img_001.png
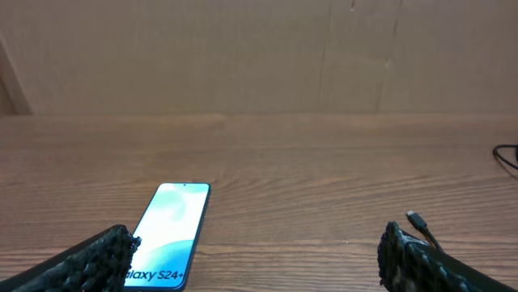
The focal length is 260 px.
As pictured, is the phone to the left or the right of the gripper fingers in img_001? left
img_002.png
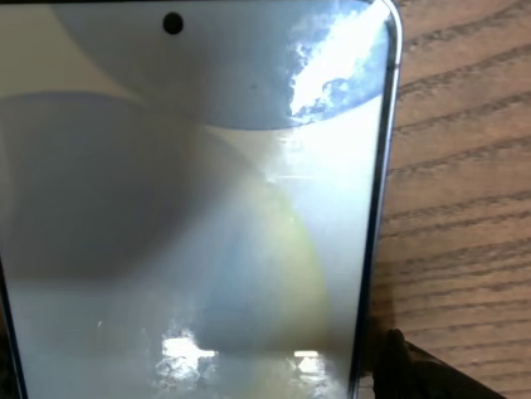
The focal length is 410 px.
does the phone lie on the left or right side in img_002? left
